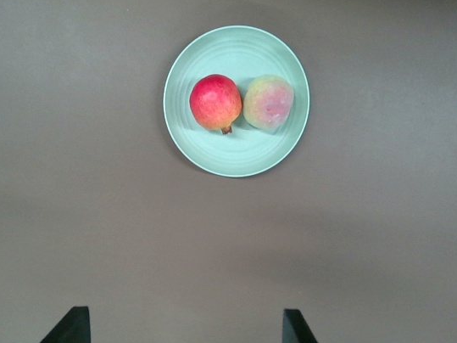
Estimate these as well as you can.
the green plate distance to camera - 50.7cm.
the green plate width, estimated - 22.5cm.
